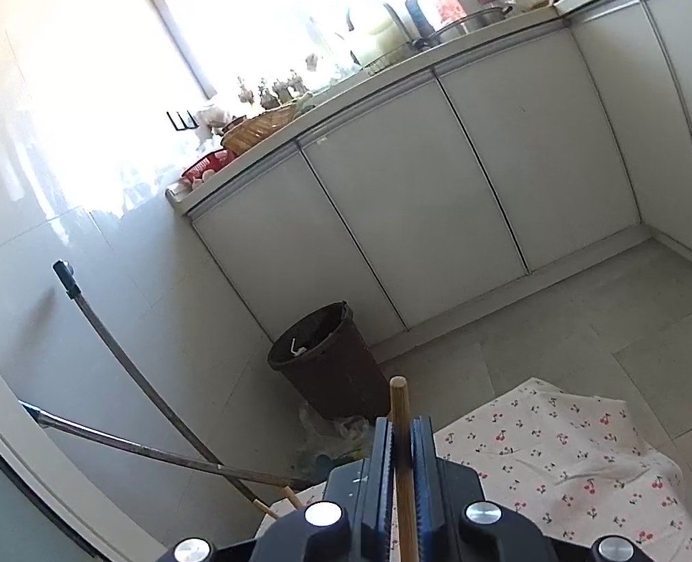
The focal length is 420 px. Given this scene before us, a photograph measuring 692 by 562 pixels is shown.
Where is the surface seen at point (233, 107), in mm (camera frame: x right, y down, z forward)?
(-486, -729, 1629)

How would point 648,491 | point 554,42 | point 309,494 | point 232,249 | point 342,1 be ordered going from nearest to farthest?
point 648,491, point 309,494, point 554,42, point 232,249, point 342,1

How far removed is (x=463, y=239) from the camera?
114.9 cm

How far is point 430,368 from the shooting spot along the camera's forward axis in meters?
1.201

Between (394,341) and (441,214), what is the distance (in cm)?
42.6

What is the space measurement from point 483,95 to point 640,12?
487mm

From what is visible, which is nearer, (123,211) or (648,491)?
(648,491)

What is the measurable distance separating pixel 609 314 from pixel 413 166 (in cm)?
64.7

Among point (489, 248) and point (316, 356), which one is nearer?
point (316, 356)

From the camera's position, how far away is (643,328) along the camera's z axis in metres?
0.818

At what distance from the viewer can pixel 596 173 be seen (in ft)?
3.341

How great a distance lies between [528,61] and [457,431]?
943mm

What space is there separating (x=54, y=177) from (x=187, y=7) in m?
1.277

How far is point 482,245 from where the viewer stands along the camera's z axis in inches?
45.25

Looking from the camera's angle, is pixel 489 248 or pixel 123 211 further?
pixel 489 248

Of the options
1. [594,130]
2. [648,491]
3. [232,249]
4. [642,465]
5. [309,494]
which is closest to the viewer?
[648,491]

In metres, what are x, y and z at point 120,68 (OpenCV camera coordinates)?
(-0.790, -0.737, 1.170)

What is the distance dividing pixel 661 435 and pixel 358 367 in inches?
28.64

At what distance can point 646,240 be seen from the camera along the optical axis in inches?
42.40

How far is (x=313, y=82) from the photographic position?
1576 millimetres

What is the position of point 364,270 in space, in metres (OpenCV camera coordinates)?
(0.052, -0.032, 1.215)

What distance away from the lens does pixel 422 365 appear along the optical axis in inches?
48.76

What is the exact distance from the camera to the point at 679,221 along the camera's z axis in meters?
0.812
